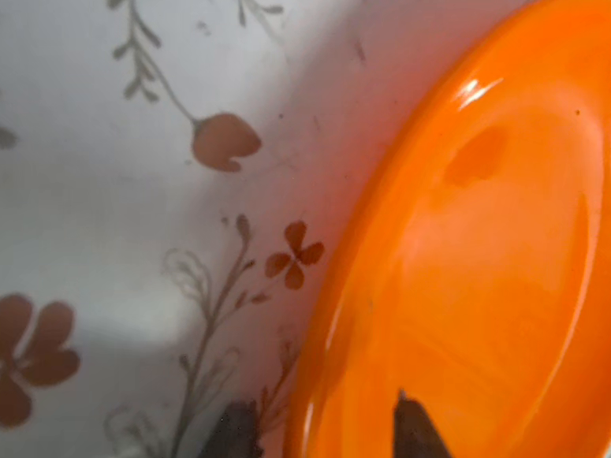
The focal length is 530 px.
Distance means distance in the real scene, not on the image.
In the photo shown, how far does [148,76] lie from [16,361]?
40mm

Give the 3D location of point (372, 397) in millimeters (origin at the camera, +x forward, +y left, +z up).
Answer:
(114, -14, -31)

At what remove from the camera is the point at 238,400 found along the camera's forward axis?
0.339ft

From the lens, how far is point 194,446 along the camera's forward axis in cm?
10.0

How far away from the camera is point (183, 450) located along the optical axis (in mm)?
99

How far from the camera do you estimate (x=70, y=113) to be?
0.226 ft

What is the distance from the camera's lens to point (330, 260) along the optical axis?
0.348 feet

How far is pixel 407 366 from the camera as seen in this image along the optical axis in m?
0.119

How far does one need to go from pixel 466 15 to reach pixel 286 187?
54 millimetres

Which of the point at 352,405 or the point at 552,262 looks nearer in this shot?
the point at 352,405

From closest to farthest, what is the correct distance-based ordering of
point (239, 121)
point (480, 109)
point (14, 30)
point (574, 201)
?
point (14, 30) < point (239, 121) < point (480, 109) < point (574, 201)

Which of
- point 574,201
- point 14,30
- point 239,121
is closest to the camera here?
point 14,30

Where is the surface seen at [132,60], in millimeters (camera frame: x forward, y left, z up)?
(71, 24, 22)

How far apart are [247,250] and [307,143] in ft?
0.066

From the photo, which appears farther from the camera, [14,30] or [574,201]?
[574,201]

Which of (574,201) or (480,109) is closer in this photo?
(480,109)

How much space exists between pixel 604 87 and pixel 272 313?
10.0 cm

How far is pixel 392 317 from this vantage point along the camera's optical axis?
11.0cm

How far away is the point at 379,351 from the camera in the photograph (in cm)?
11.1

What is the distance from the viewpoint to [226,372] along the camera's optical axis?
0.326ft

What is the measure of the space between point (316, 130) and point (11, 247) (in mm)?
49

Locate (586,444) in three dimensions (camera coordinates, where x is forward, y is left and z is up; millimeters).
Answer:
(170, -86, -59)

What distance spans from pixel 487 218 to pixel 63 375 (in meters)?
0.088
